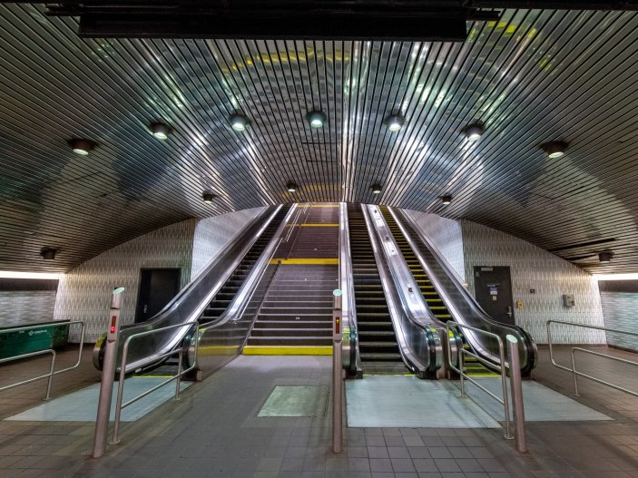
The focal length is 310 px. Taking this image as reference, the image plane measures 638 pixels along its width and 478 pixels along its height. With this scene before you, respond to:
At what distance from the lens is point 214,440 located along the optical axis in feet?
9.27

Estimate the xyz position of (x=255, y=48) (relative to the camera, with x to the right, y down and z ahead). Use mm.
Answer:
(-567, -1723, 2868)

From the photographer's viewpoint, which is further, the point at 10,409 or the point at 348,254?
the point at 348,254

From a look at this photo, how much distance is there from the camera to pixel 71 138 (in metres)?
3.91

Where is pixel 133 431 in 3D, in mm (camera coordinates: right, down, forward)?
(-1748, 1826, 3054)

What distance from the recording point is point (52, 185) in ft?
15.6

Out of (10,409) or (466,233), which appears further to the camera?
(466,233)

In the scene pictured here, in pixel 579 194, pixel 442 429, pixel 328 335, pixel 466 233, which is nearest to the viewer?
pixel 442 429

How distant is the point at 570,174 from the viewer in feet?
14.5

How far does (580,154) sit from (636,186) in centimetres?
112

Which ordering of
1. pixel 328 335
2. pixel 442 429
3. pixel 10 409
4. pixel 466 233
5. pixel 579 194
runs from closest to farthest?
pixel 442 429
pixel 10 409
pixel 579 194
pixel 328 335
pixel 466 233

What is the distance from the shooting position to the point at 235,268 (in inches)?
349

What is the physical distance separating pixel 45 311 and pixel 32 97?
692 cm

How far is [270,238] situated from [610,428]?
10.1 metres

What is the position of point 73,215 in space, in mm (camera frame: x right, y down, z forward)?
(-4458, -430, 5898)

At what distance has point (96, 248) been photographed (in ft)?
25.7

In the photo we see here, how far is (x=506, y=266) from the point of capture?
8.00 metres

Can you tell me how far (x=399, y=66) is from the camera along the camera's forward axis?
3030 millimetres

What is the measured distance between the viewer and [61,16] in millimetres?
2197

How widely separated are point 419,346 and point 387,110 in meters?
3.62

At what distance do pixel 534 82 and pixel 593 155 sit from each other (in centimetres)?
171

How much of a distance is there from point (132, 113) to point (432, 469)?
179 inches

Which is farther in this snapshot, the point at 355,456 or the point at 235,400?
the point at 235,400
